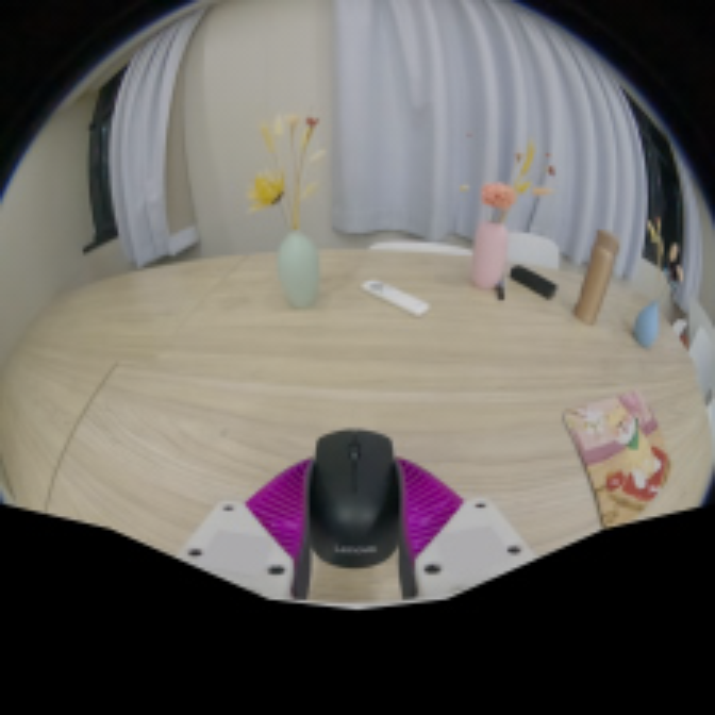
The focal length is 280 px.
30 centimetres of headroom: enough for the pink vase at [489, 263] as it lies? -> Yes.
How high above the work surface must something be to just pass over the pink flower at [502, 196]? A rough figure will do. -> 23 centimetres.
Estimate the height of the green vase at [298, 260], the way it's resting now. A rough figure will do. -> 13 centimetres.
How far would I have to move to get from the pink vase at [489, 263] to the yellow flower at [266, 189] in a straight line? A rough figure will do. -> 44 centimetres.
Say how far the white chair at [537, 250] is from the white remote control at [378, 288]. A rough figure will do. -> 94 centimetres.
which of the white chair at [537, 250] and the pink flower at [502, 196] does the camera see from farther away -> The white chair.
